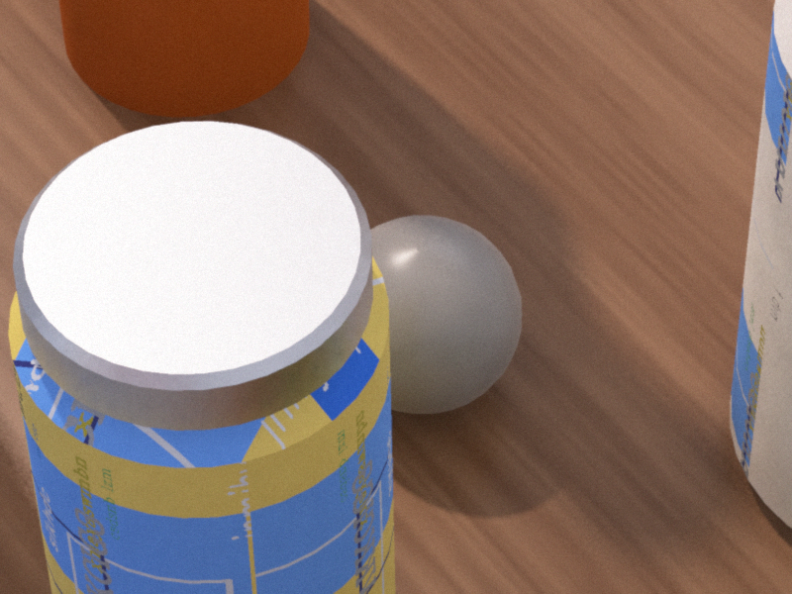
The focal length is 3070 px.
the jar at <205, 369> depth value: 52.2 centimetres
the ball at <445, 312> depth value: 64.0 centimetres
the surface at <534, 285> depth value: 69.4 centimetres
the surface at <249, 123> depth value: 72.8 centimetres
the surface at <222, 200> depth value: 54.8 centimetres
